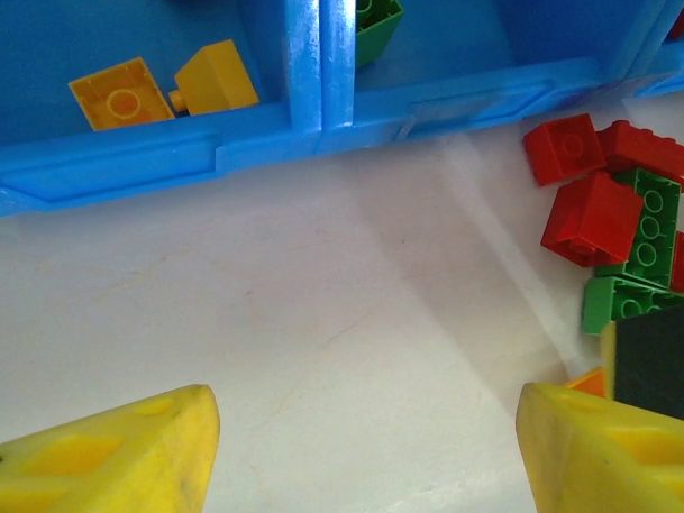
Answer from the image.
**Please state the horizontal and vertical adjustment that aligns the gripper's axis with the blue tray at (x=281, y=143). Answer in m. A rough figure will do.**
left by 0.03, up by 0.03

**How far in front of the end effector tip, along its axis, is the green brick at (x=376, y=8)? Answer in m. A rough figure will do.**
0.17

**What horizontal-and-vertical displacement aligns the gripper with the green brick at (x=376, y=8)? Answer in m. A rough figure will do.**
right by 0.01, up by 0.08

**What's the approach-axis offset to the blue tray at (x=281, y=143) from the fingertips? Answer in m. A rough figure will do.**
0.10

